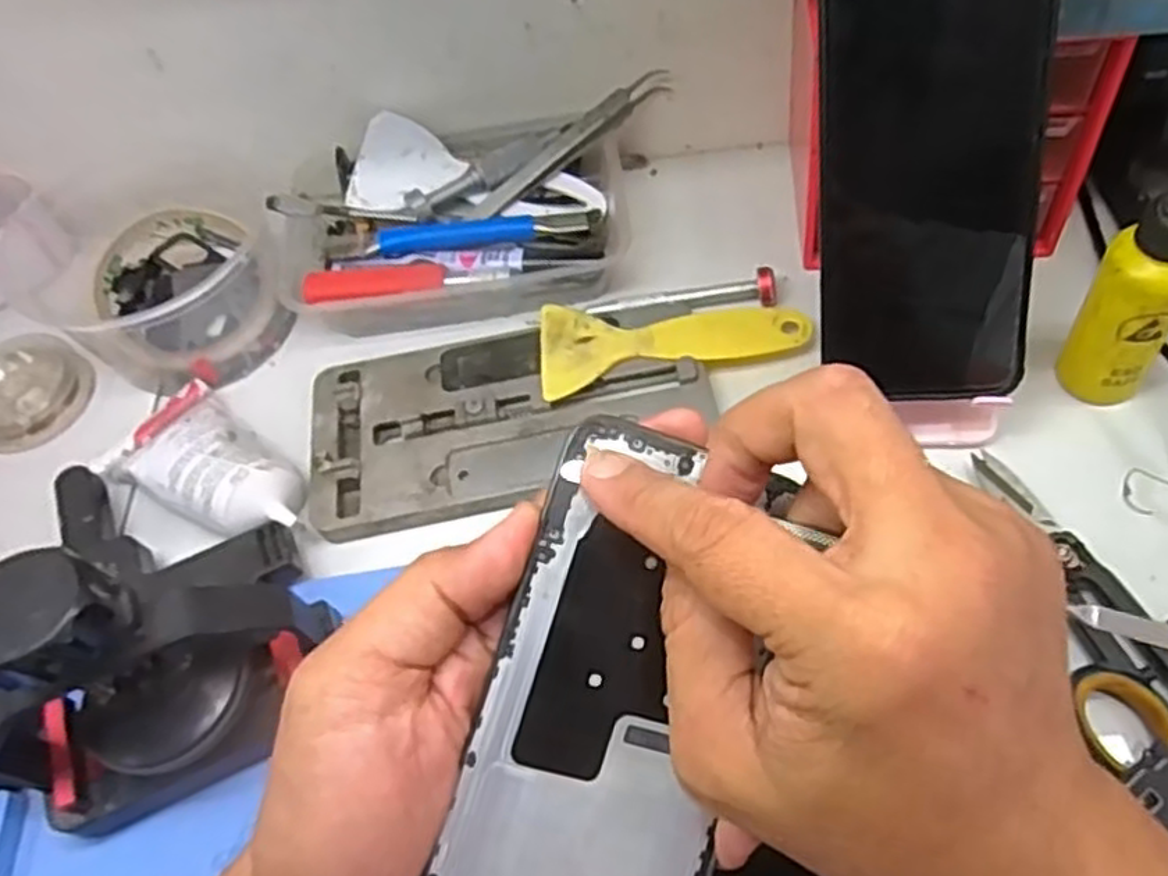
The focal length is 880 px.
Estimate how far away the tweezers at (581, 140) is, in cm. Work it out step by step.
Edges: (474, 215), (667, 72)
Actual size across the line of sight ~ 12.2 cm
Size in pixels = sqrt((667 - 474)**2 + (215 - 72)**2) = 240 px
Distance = focal length * actual size / size in pixels = 880 * 12.2 / 240 = 44.7 cm
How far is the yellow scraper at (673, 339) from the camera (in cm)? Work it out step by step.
Edges: (539, 344), (810, 344)
Actual size across the line of sight ~ 12.5 cm
Size in pixels = 810 - 539 = 271 px
Distance = focal length * actual size / size in pixels = 880 * 12.5 / 271 = 40.6 cm
